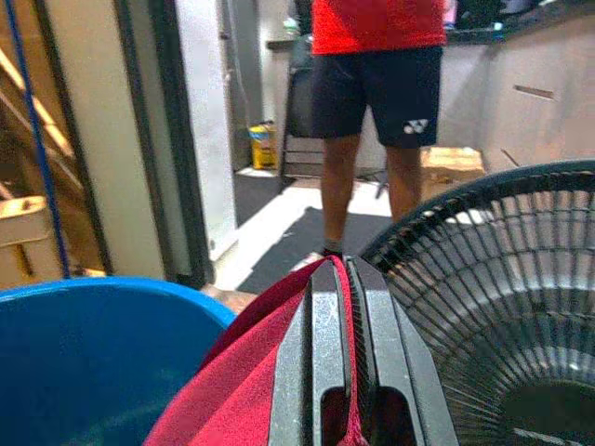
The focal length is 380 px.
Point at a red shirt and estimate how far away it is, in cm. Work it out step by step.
Position in the image: (348, 25)
Endpoints: (313, 27), (442, 27)
Size in pixels = 442 - 313 = 129 px
Real size ~ 32.3 cm
Distance = focal length * real size / size in pixels = 380 * 32.3 / 129 = 95.1 cm
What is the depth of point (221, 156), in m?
1.203
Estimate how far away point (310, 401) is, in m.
0.066
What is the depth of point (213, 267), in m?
1.199
